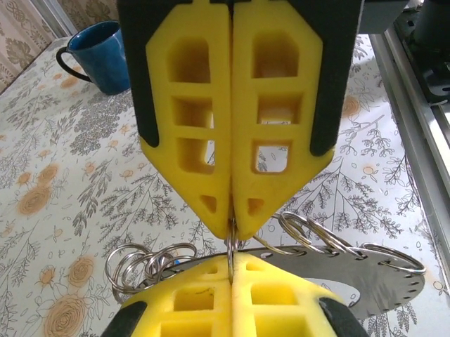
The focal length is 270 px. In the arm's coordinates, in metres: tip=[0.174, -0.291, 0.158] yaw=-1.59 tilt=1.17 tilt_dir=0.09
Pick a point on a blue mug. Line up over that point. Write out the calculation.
Blue mug: pixel (95, 47)
Where the gripper would land: (232, 269)
Error right in the picture ≈ -0.205 m
Error up in the picture ≈ 0.350 m
Picture right, in the arm's axes = (cos(yaw), sin(yaw)) = (cos(-1.59), sin(-1.59)) = (-0.019, -1.000)
Picture up, in the arm's axes = (-sin(yaw), cos(yaw)) = (1.000, -0.019)
Move = error right · picture right + error up · picture up = -0.205 · (-0.019, -1.000) + 0.350 · (1.000, -0.019) = (0.354, 0.198) m
Goal = tip + move = (0.174, -0.291) + (0.354, 0.198) = (0.528, -0.093) m
Length of the move = √(0.354² + 0.198²) = 0.406 m
Lined up before the move (within 0.02 m)? 0.406 ≥ 0.02, so no
